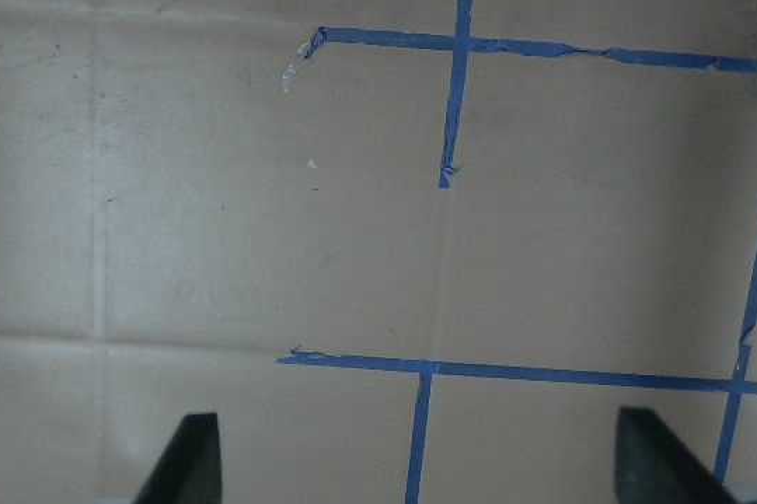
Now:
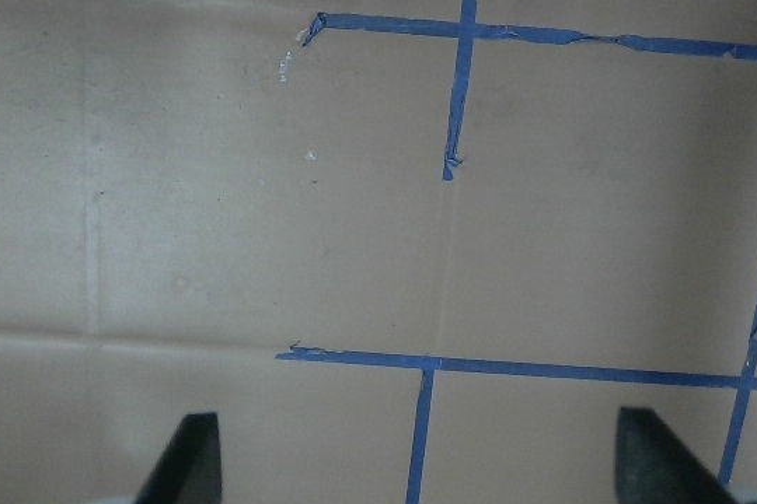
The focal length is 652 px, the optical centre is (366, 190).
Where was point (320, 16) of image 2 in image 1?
[321, 30]
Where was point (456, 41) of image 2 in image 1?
[451, 54]
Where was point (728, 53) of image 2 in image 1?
[712, 66]
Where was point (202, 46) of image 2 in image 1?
[208, 59]
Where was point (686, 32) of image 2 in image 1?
[671, 46]
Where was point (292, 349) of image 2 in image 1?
[293, 353]
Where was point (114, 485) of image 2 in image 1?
[116, 486]
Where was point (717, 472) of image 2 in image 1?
[712, 473]
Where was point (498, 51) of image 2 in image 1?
[491, 63]
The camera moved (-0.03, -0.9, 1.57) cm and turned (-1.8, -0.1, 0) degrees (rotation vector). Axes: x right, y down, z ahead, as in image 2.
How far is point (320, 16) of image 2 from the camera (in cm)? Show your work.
Same point in image 1: (321, 30)
Lens distortion: small
Without the rotation = (321, 30) rotated by (1.8, 0.1, 0) degrees = (322, 8)
Disparity in y = 8 - 16 = -8 px, too small to triangulate
Estimated depth ≈ 43.0 cm
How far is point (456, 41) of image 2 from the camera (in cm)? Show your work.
Same point in image 1: (451, 54)
Lens distortion: small
Without the rotation = (451, 54) rotated by (1.8, 0.1, 0) degrees = (453, 32)
Disparity in y = 32 - 41 = -9 px, too small to triangulate
Estimated depth ≈ 43.5 cm
